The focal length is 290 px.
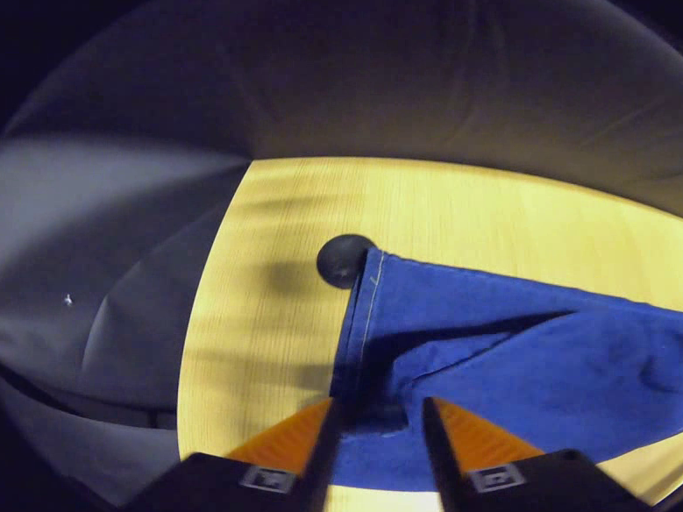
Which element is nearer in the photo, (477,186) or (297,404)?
(297,404)

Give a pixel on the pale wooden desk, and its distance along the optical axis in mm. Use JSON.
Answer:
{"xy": [489, 209], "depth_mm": 312}

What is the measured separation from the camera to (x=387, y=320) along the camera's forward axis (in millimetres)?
258

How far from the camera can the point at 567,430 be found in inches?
6.40

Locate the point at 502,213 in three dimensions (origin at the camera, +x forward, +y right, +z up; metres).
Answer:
(0.308, 0.200, 0.065)

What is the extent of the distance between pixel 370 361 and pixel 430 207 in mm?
212

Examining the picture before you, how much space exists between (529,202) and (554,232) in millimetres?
58

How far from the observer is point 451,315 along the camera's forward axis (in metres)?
0.251

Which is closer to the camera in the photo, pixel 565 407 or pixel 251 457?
pixel 251 457

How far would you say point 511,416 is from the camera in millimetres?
189

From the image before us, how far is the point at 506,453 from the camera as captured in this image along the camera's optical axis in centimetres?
6.7

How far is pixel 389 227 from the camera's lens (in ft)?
1.029

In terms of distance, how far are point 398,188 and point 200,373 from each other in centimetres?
34.5

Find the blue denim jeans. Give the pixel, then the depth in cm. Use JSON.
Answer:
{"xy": [524, 367], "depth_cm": 21.1}

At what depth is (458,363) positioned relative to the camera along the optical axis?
0.223m

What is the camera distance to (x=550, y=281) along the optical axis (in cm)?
26.0

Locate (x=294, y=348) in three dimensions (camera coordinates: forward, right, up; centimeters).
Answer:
(26.8, -5.0, -10.5)

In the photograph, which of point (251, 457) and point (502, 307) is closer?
point (251, 457)

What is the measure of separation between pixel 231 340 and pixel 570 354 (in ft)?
1.210
